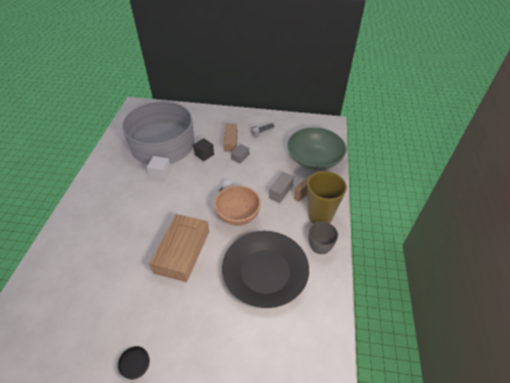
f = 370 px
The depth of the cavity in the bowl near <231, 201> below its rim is 1.6 inches.
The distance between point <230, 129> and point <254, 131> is 2.6 inches.
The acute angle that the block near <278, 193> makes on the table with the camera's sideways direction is 59 deg.
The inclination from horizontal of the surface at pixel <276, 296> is 26 deg.
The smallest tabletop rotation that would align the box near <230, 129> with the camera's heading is 0 deg.
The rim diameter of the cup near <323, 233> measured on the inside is 2.3 inches.
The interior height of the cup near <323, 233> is 1.7 inches.
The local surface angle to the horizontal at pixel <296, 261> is 27 deg.
